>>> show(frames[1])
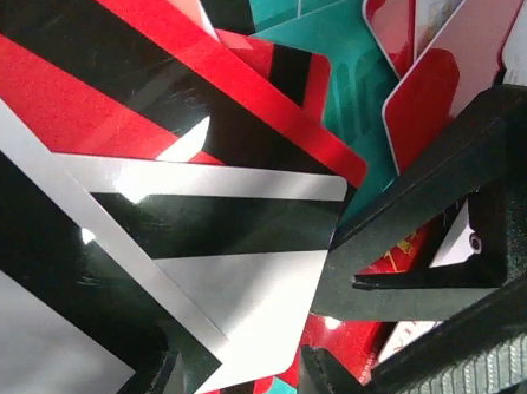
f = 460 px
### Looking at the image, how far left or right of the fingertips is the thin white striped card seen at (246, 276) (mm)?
From here, 1 millimeter to the right.

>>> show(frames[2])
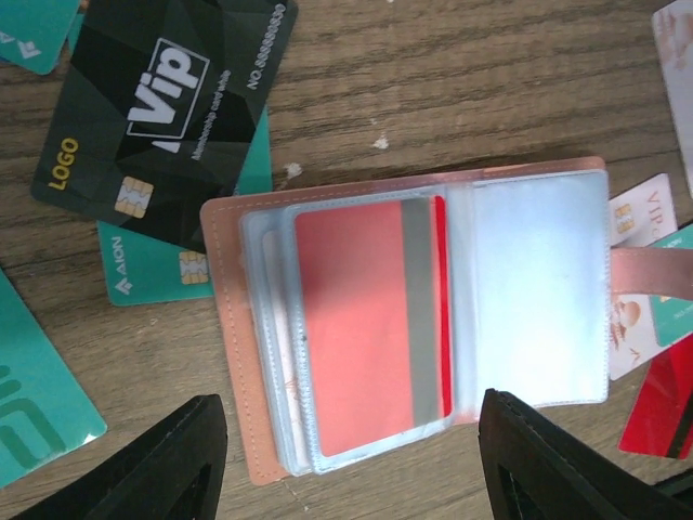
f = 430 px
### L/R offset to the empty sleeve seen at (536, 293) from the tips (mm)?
Maybe 70 millimeters to the right.

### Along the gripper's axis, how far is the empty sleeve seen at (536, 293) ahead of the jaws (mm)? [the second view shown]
71 millimeters in the pointing direction.

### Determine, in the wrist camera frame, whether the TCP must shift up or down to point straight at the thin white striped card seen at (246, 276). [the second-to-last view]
That's a move up.

